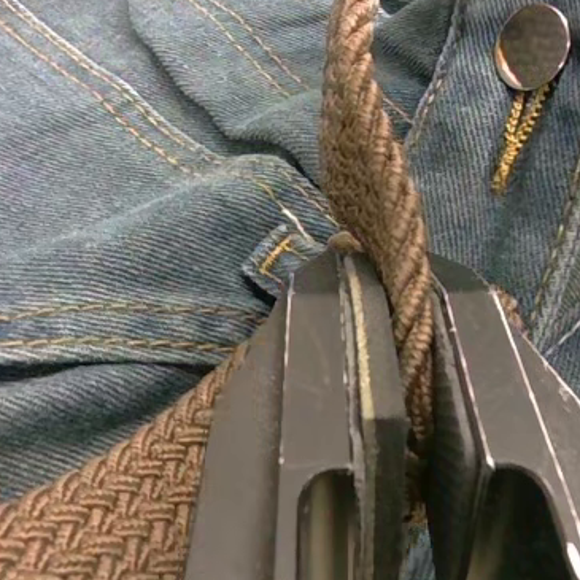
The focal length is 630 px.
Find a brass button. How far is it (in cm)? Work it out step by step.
Location: (533, 48)
Edge pixels: (513, 86), (553, 6)
Apparent size = √((553 - 513)² + (86 - 6)²) = 89 px
Real size ≈ 1.5 cm
Depth = focal length · real size / apparent size = 630 · 1.5 / 89 = 10.6 cm
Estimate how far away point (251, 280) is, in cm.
12.2
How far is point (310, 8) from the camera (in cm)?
18.5
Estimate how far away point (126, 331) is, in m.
0.11
